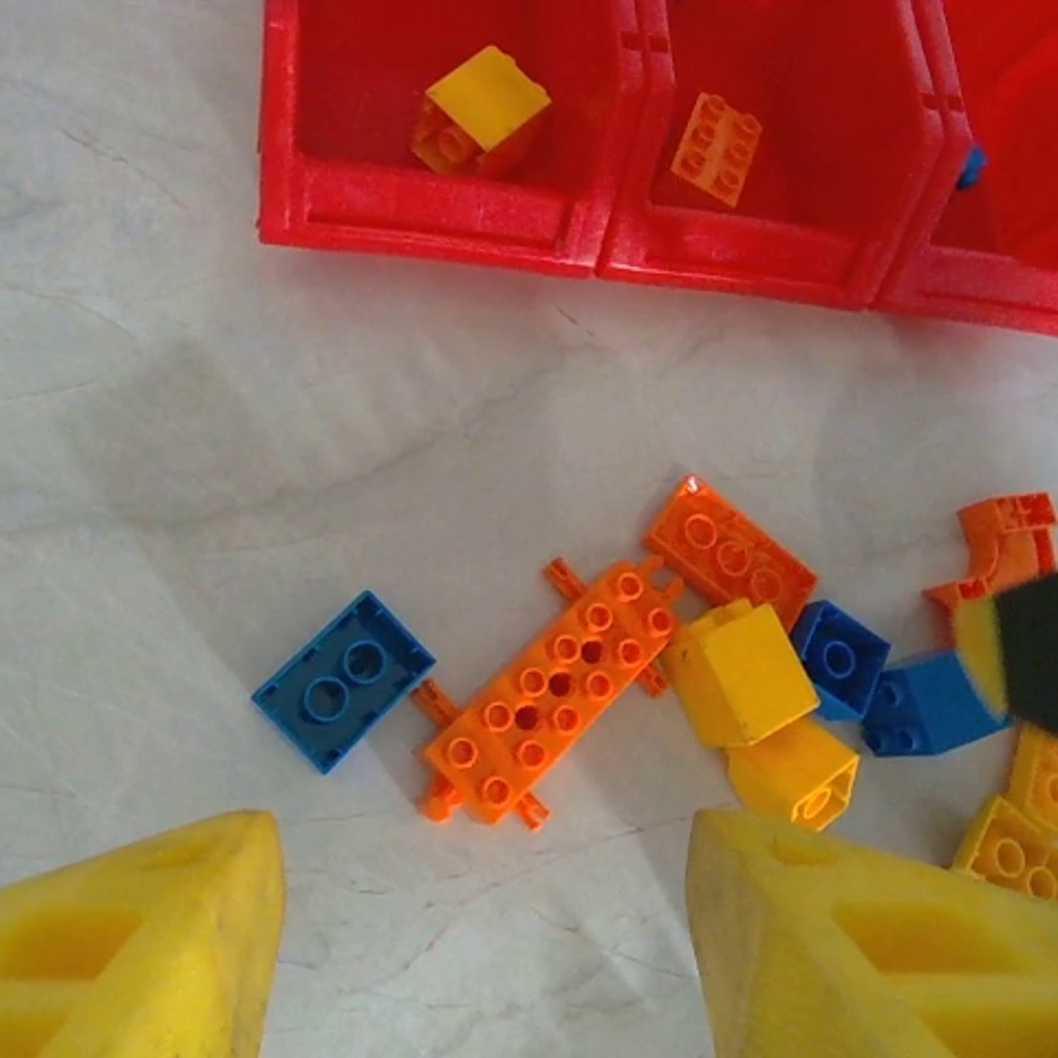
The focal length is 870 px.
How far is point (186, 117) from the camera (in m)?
0.32
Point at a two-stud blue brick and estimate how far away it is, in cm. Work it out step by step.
Pixel: (926, 706)
Edges: (909, 662), (944, 750)
Size in the image = sqrt((944 - 909)^2 + (750 - 662)^2) = 95 px
True size ≈ 3.2 cm
Depth = focal length * true size / size in the image = 870 * 3.2 / 95 = 29.3 cm
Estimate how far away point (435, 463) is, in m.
0.31
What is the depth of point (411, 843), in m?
0.27
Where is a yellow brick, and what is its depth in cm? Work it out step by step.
Pixel: (741, 682)
Edges: (706, 616), (767, 736)
Size in the image = sqrt((767 - 706)^2 + (736 - 616)^2) = 135 px
True size ≈ 4.3 cm
Depth = focal length * true size / size in the image = 870 * 4.3 / 135 = 27.7 cm
